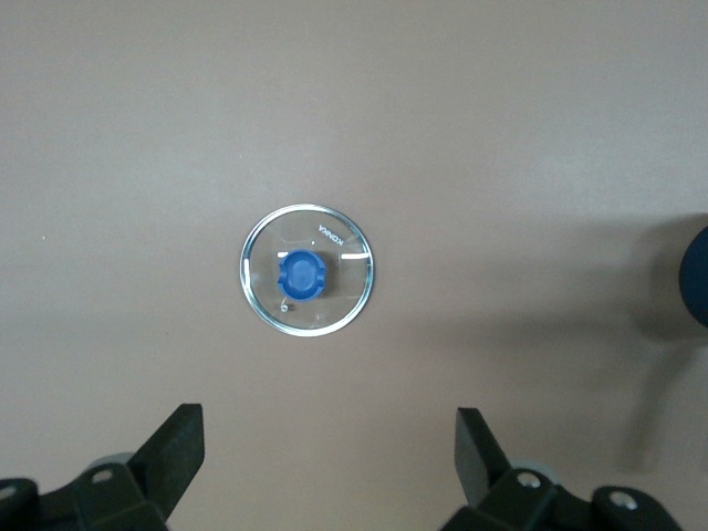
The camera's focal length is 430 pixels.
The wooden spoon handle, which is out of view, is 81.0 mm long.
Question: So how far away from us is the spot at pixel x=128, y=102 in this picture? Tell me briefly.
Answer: 541 millimeters, roughly.

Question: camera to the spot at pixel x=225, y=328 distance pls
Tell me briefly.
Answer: Around 572 millimeters.

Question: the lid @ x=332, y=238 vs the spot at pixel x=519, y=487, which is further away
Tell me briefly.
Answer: the lid @ x=332, y=238

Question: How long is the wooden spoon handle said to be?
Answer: 81.0 mm

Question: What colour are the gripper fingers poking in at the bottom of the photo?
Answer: The gripper fingers are black.

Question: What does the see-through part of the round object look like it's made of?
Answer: Clear glass or plastic

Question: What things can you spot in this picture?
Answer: I can see a round clear lid with a blue knob, two black gripper fingers, and part of a dark blue rounded object at the right edge, all over a plain beige-grey surface.

